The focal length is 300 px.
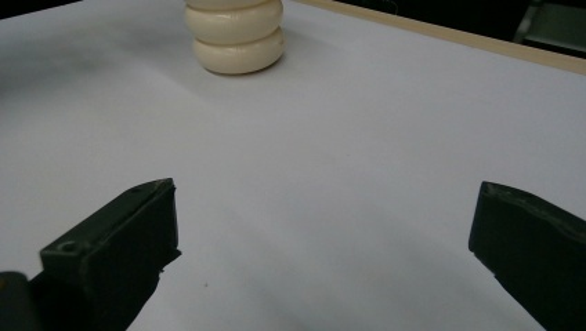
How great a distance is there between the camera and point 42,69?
358 mm

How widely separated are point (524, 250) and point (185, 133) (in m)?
0.244

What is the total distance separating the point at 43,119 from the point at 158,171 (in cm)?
15.7

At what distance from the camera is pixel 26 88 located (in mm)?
328

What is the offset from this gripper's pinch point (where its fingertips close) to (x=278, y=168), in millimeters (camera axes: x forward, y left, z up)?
(111, 19, 4)

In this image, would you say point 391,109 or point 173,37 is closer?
point 391,109

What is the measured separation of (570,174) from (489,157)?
0.160 feet

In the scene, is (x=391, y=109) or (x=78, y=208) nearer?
(x=78, y=208)

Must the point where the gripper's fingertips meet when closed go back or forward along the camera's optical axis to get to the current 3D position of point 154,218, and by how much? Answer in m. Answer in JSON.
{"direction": "back", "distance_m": 0.038}

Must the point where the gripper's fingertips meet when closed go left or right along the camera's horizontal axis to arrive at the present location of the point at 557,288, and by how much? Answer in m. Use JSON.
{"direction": "right", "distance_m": 0.047}

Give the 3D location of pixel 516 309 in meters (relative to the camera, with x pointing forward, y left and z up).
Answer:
(0.146, -0.110, -0.071)

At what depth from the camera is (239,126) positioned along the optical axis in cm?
26.2

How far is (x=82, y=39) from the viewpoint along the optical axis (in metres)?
0.421

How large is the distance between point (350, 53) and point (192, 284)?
0.297 metres

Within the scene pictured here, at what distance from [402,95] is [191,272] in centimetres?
23.3

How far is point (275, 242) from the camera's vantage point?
181 millimetres

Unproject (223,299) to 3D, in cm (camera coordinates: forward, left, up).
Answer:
(15.8, 3.7, -7.1)

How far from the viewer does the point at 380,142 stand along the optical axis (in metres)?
0.237

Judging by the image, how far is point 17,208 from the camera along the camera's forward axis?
211 mm

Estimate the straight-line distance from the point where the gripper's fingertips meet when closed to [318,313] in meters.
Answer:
0.078

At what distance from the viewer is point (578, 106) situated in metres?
0.256

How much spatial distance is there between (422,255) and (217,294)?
115 millimetres

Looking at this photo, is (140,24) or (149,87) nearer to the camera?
(149,87)

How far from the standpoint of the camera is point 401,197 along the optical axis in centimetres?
19.8

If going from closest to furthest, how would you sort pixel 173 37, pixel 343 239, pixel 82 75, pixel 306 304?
1. pixel 306 304
2. pixel 343 239
3. pixel 82 75
4. pixel 173 37

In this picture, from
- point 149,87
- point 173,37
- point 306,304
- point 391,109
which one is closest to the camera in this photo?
point 306,304

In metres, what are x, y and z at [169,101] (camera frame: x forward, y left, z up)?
(0.296, 0.122, 0.063)
